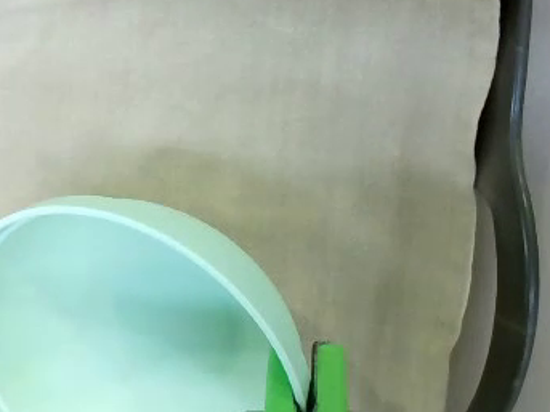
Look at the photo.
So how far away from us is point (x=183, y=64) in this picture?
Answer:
18.7 cm.
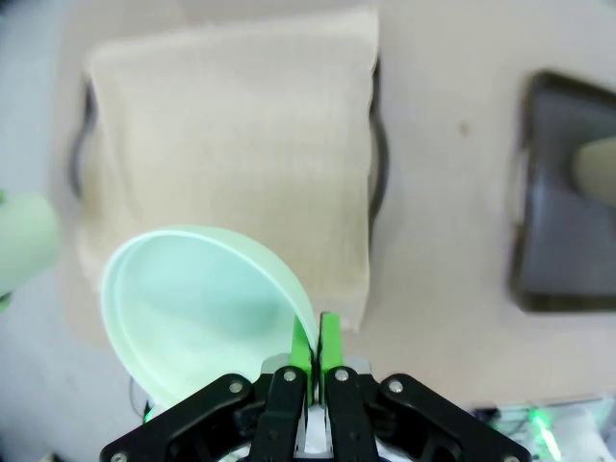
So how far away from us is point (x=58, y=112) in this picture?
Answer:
42.4 cm.
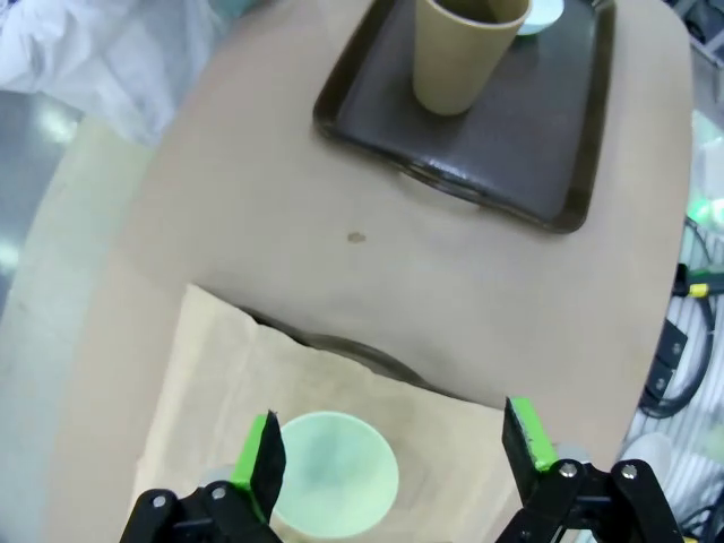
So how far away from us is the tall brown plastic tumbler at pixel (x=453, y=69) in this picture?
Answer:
30.1 cm.
